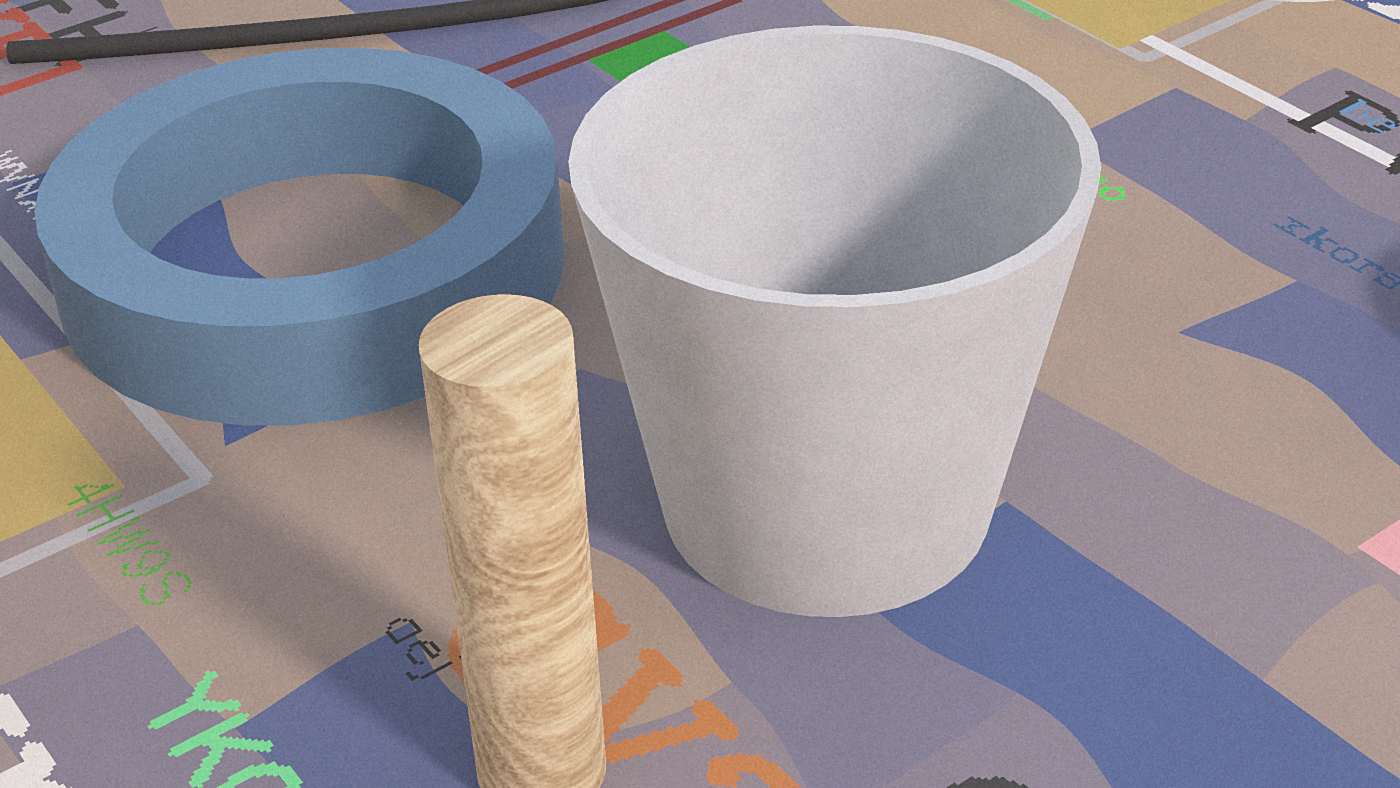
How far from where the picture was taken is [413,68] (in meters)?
0.460

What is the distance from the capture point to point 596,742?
319 millimetres

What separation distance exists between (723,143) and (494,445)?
111 millimetres

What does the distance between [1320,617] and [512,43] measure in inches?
10.19

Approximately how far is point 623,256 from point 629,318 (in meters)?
0.015

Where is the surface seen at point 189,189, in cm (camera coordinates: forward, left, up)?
(45.5, 11.3, 4.5)

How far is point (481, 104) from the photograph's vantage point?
0.446 meters

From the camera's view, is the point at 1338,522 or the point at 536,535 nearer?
the point at 536,535

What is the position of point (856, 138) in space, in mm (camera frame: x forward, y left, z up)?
(371, -28, 46)

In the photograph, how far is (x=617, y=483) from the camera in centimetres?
38.3

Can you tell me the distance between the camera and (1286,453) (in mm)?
385

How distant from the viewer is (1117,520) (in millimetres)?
372

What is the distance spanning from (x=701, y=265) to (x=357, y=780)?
0.365ft

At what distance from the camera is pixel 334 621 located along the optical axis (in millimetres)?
356

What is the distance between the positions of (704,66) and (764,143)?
20 millimetres

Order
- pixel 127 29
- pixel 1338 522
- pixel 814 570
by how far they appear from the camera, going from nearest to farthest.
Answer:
pixel 814 570 < pixel 1338 522 < pixel 127 29

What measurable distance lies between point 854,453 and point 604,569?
0.063m

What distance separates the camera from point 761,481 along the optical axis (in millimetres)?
330

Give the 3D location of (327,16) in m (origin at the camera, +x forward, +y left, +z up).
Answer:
(0.519, 0.094, 0.095)

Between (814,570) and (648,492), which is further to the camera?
(648,492)

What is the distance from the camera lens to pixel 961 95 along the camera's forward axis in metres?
0.358

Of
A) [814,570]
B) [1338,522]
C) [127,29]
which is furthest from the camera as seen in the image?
[127,29]
